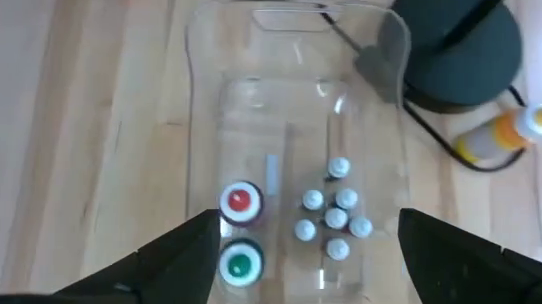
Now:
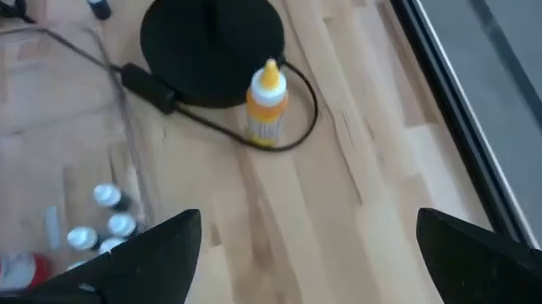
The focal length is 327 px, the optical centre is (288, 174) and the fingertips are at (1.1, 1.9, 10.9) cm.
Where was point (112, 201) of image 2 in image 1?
[343, 174]
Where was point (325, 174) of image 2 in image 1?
[516, 207]
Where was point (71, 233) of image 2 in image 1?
[311, 194]
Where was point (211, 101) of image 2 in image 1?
[433, 105]
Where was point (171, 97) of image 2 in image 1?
[403, 90]
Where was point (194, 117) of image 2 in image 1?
[414, 115]
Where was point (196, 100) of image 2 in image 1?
[420, 99]
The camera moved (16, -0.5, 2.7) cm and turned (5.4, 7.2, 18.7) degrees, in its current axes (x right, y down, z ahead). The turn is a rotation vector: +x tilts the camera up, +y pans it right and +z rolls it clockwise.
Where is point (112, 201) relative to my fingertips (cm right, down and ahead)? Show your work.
Same point in image 1: (343, 174)
Lens distortion: small
With the camera's turn undone = (343, 174) rotated by (-5.4, -7.2, -18.7) degrees = (304, 193)
Disparity in x = 304 − 112 = 192 px
Pixels from centre = 304 − 288 = 16 px
Depth = (focal length × move right − pixels from centre × move ahead) ÷ disparity = (327 × 16 − 16 × 2.7) ÷ 192 = (5232 − 43.2) ÷ 192 = 5188.8 ÷ 192 = 27.0 cm
Right of the camera = (x − centre x) × depth ÷ focal length = (112 − 288) × 27.0 ÷ 327 = -14.5 cm
Down from the camera = (y − centre y) × depth ÷ focal length = (201 − 174) × 27.0 ÷ 327 = 2.2 cm
Offset = (right, down, depth) − fingertips = (-14.5, 2.2, 27.0) − (1.1, 1.9, 10.9) = (-15.6, 0.3, 16.1) cm
Between the fingers? no
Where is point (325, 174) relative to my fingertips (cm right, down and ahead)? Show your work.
Same point in image 1: (516, 207)
Lens distortion: small
With the camera's turn undone = (516, 207) rotated by (-5.4, -7.2, -18.7) degrees = (464, 171)
Disparity in x = 464 − 325 = 139 px
Pixels from centre = 464 − 288 = 176 px
Depth = (focal length × move right − pixels from centre × move ahead) ÷ disparity = (327 × 16 − 176 × 2.7) ÷ 139 = (5232 − 475.2) ÷ 139 = 4756.8 ÷ 139 = 34.2 cm
Right of the camera = (x − centre x) × depth ÷ focal length = (325 − 288) × 34.2 ÷ 327 = 3.9 cm
Down from the camera = (y − centre y) × depth ÷ focal length = (174 − 174) × 34.2 ÷ 327 = 0.0 cm
Offset = (right, down, depth) − fingertips = (3.9, 0.0, 34.2) − (1.1, 1.9, 10.9) = (2.8, -1.9, 23.3) cm
Between the fingers? no
